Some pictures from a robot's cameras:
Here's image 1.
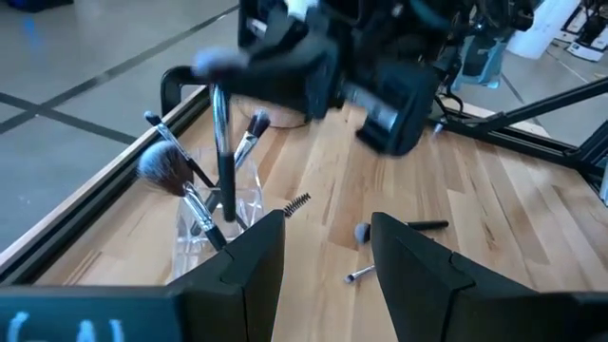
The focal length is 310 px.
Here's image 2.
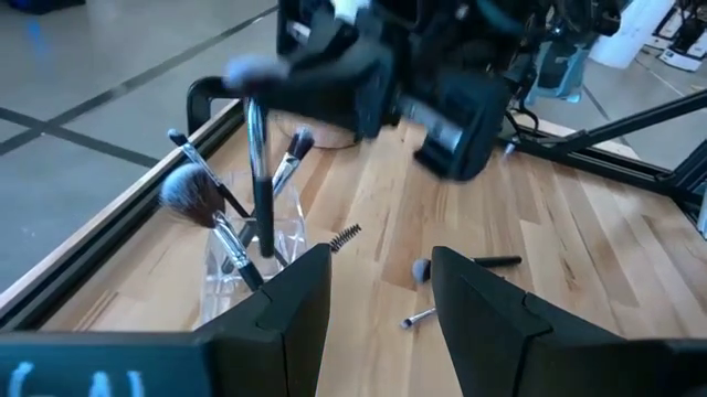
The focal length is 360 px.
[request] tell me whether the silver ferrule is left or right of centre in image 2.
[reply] left
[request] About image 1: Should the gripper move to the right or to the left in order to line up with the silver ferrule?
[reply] left
